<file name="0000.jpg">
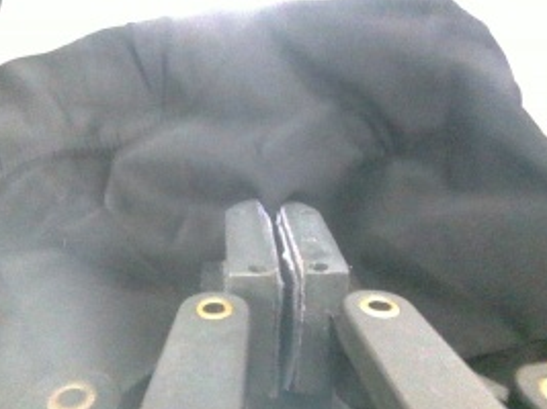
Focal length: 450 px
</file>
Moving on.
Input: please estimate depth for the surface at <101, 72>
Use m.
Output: 0.171 m
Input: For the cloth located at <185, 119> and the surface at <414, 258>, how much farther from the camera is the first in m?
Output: 0.046 m
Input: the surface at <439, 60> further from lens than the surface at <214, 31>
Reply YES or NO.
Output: NO
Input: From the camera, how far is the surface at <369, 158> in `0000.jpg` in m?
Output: 0.141 m
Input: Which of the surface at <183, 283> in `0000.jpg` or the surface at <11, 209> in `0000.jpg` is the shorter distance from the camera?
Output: the surface at <183, 283> in `0000.jpg`
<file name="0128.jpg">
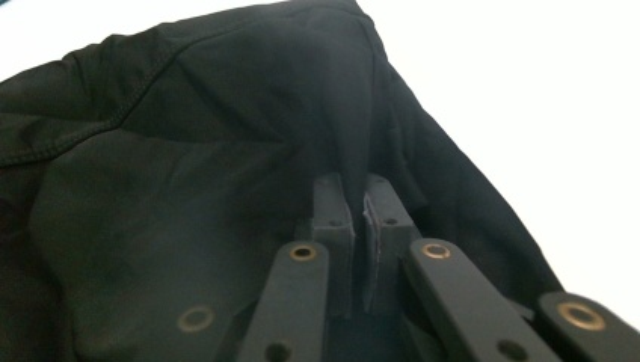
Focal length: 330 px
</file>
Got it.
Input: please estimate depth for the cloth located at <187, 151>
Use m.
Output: 0.134 m
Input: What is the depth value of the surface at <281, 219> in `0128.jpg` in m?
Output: 0.112 m
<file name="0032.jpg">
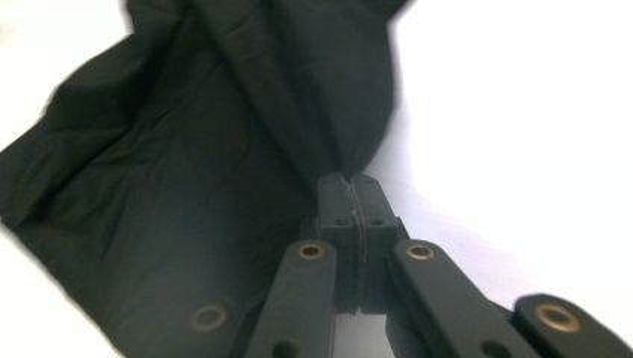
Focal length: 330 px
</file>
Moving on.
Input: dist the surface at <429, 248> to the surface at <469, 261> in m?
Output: 0.064 m
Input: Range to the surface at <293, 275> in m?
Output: 0.063 m
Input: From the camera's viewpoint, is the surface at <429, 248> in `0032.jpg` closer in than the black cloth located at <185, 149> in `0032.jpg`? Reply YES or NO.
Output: YES
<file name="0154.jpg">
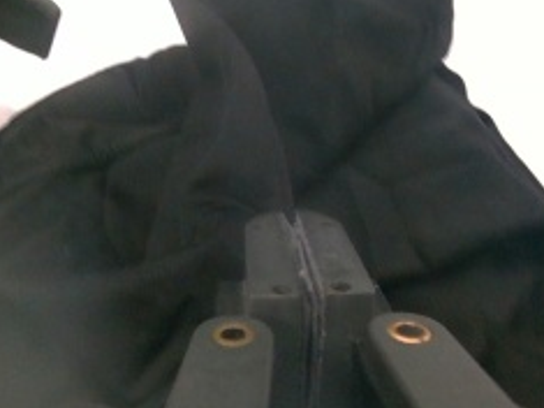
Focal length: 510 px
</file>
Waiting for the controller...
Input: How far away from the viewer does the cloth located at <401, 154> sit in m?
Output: 0.178 m
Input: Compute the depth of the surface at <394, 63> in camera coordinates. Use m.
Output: 0.188 m
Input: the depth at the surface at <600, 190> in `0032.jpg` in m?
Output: 0.131 m
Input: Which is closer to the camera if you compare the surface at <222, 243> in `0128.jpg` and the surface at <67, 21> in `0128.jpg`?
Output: the surface at <222, 243> in `0128.jpg`
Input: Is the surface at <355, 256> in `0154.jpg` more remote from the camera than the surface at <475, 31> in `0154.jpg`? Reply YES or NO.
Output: NO
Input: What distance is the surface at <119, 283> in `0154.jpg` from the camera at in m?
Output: 0.162 m
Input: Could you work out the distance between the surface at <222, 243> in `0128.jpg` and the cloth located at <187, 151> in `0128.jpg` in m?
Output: 0.046 m
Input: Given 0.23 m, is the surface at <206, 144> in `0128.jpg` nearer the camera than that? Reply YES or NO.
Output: YES
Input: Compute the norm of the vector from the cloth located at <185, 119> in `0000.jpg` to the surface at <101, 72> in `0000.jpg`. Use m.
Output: 0.043 m
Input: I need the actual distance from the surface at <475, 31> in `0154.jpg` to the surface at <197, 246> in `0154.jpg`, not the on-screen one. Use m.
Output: 0.151 m
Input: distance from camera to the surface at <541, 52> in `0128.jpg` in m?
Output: 0.147 m
